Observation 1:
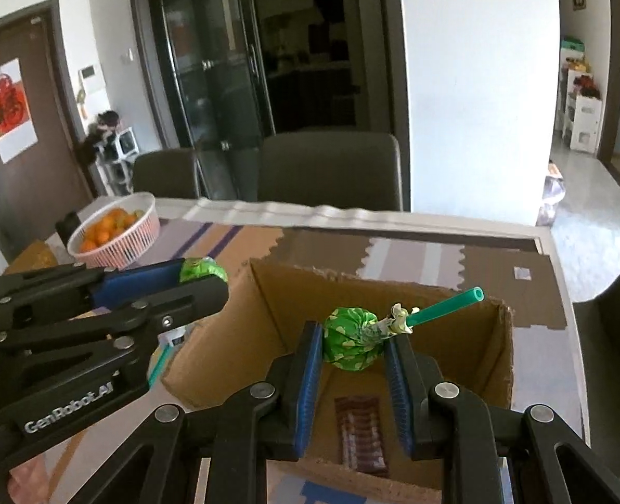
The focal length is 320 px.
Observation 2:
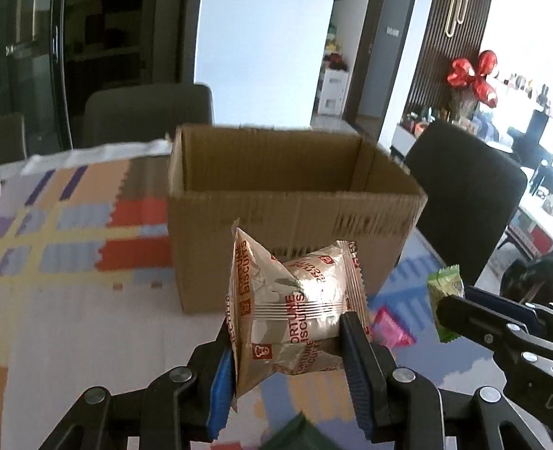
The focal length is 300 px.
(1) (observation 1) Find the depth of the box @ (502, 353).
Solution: 18.5 centimetres
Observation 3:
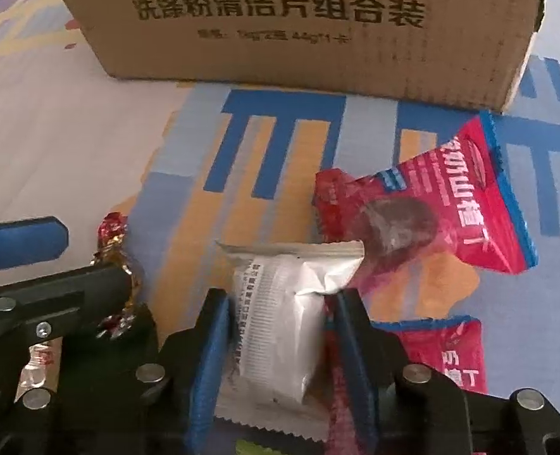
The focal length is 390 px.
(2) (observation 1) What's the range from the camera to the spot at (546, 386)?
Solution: 26.3 centimetres
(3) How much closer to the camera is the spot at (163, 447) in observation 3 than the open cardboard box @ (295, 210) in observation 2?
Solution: 16.4 centimetres
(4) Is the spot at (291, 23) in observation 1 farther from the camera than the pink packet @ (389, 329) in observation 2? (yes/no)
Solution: yes
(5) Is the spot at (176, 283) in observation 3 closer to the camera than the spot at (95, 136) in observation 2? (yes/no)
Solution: yes
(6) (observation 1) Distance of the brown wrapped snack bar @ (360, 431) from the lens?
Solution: 27.9 centimetres
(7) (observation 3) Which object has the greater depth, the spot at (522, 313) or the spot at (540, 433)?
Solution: the spot at (522, 313)
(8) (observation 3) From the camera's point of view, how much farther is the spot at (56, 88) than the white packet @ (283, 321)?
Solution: 13.0 centimetres
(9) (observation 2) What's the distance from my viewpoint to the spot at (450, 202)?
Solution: 70.4 centimetres
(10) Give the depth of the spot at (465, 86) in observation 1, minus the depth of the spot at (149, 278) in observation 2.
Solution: 64.9 centimetres
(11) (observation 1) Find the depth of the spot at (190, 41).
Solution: 145.2 centimetres
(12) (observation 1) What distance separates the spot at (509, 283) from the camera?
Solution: 39.8 centimetres
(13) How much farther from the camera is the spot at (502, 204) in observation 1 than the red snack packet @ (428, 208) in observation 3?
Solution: 107.4 centimetres
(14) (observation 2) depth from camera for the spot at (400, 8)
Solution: 241.2 centimetres
